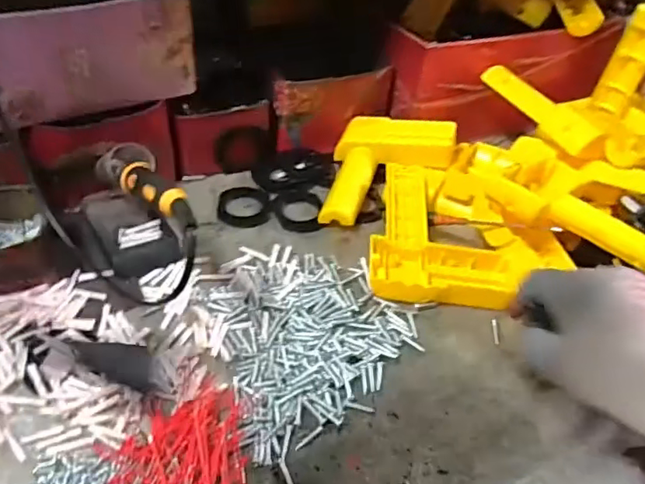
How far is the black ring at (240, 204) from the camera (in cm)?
53.3
